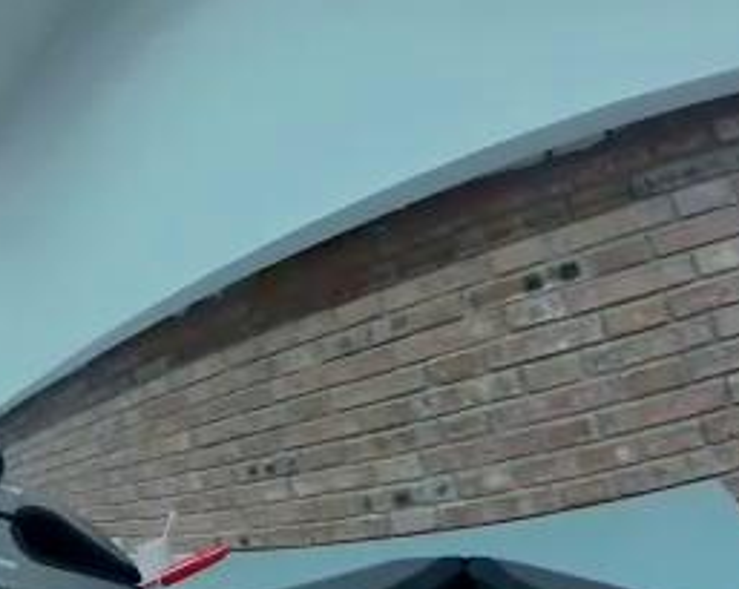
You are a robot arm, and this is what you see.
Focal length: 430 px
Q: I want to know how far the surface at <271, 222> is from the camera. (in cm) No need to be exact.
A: 89
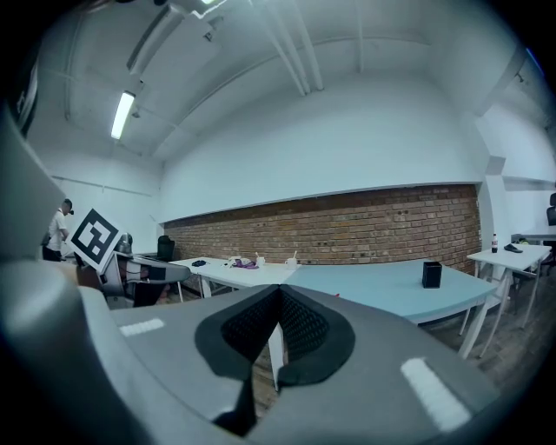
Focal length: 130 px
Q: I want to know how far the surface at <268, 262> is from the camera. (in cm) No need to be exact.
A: 140
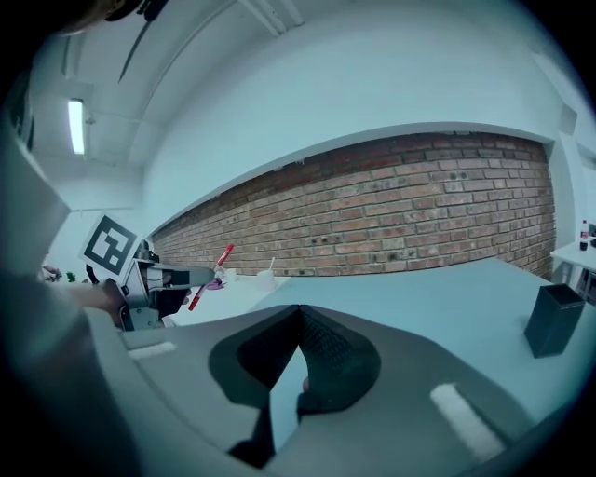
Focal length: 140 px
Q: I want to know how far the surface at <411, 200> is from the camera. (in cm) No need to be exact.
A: 54
